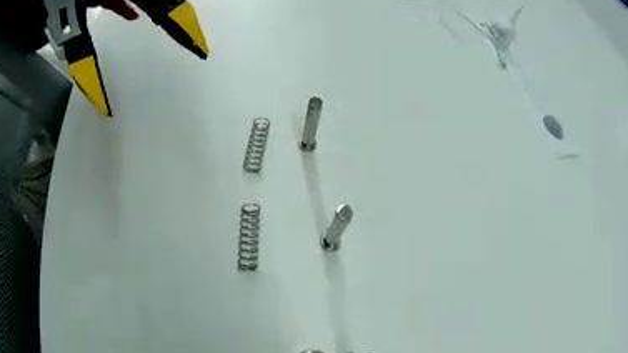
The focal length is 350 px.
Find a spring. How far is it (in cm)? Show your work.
Location: (250, 210)
Endpoints: (248, 203), (248, 270)
Size in the image = 270 - 203 = 67 px
Real size ~ 5.3 cm
Distance = focal length * real size / size in the image = 350 * 5.3 / 67 = 27.7 cm
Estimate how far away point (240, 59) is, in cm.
35.7
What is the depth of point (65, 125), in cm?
29.6
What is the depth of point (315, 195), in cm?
29.5
